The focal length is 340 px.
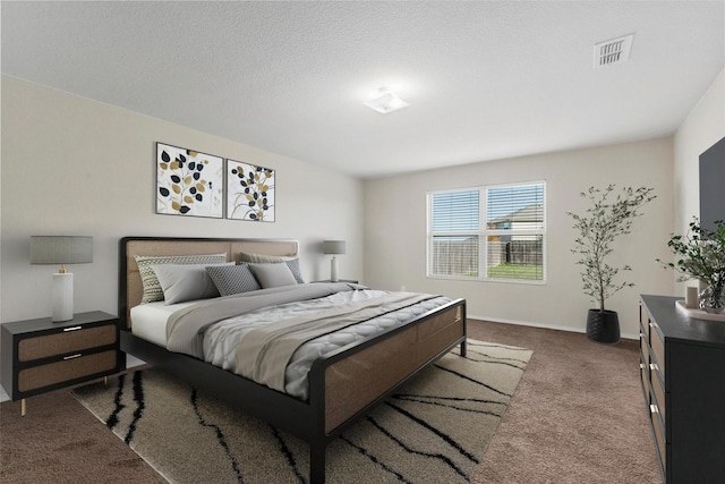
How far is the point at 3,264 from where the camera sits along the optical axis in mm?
2490

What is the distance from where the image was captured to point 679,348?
1.47 metres

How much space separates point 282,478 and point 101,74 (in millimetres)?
2998

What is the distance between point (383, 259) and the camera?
240 inches

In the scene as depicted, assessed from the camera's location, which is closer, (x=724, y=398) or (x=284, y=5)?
(x=724, y=398)

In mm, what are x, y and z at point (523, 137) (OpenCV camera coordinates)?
(1875, -1211, 3902)

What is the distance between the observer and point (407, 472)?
171 centimetres

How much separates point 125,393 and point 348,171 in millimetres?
4199

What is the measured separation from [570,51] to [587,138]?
2.19 meters

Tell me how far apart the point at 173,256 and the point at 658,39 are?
4.20 m

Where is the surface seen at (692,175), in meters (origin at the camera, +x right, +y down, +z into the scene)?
(3.09, -0.63, 3.15)

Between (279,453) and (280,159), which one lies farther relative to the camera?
(280,159)

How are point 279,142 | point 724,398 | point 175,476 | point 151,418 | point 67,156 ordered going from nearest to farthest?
point 724,398 < point 175,476 < point 151,418 < point 67,156 < point 279,142

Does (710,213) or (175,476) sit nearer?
(175,476)

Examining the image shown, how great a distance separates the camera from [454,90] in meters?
2.72

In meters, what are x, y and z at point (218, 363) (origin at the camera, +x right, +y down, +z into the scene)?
(-0.91, 0.77, 2.12)

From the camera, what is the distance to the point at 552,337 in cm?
414

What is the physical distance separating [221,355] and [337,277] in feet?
10.2

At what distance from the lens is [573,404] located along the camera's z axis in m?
2.44

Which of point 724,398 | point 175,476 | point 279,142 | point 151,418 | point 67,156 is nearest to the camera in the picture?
point 724,398

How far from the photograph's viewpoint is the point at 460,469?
1.72 m

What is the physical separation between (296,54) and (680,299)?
3187 mm

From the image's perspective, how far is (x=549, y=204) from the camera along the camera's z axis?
15.1 ft
